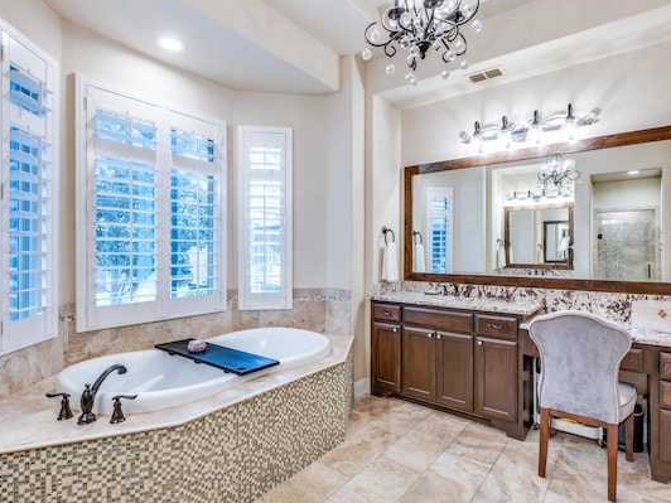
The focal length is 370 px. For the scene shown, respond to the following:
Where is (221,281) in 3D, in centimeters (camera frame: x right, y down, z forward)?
(-103, 28, 334)

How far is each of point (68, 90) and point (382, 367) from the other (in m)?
3.23

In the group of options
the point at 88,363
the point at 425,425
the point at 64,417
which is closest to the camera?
the point at 64,417

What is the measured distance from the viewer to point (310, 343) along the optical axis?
3.06m

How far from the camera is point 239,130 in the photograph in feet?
11.4

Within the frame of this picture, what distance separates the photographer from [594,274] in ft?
9.09

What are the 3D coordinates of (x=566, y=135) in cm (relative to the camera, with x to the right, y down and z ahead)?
(185, -92, 291)

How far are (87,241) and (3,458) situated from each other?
1.41 meters

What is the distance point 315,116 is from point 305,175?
588 mm

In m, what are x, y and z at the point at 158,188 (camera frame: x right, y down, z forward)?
(-1.37, -0.49, 2.90)

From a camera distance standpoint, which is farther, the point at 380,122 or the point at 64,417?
the point at 380,122

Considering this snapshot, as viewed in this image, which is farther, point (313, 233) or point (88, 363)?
point (313, 233)

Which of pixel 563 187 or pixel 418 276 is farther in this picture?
pixel 418 276

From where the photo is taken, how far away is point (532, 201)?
3.13 metres

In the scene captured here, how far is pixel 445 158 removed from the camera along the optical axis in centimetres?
359

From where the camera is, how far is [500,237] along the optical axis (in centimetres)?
330

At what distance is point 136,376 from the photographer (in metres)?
2.59

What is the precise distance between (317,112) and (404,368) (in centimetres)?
256

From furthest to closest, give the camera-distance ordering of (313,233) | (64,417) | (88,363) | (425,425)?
(313,233) > (425,425) > (88,363) > (64,417)

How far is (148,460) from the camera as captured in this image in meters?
1.67

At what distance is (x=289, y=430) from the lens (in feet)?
7.38

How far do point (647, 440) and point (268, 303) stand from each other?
3.09 metres

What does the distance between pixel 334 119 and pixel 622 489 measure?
3.47 m
